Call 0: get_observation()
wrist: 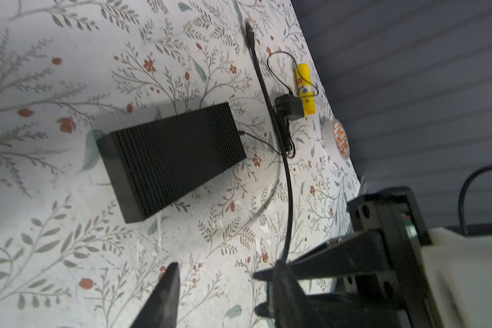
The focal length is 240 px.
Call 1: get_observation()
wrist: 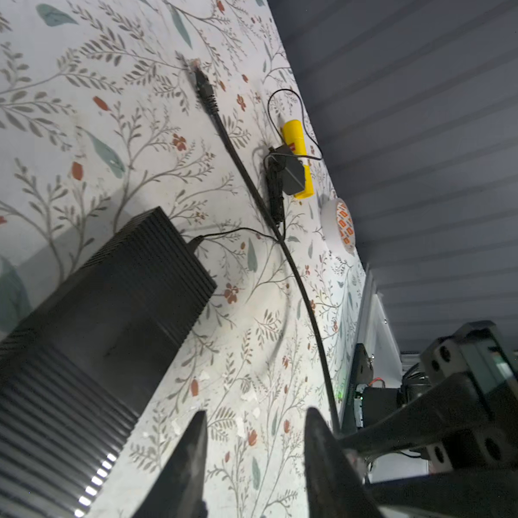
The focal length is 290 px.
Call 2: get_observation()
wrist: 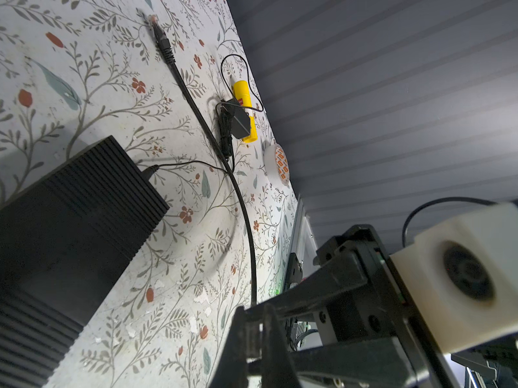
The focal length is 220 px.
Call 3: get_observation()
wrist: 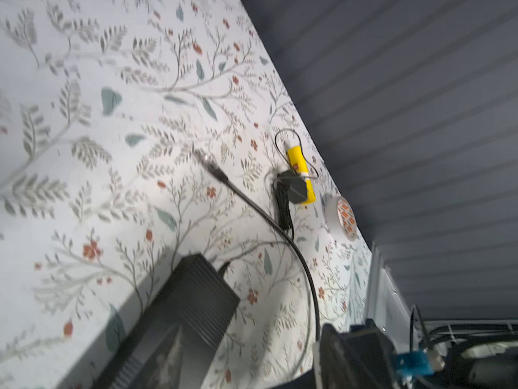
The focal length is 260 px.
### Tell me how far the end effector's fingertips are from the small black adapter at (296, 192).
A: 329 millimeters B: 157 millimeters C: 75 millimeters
A

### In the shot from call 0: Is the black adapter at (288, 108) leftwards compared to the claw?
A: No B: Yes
A

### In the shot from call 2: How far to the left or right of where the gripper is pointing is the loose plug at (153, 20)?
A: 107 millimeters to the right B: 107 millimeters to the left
B

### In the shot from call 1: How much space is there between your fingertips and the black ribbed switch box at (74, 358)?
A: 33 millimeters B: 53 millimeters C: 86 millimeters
C

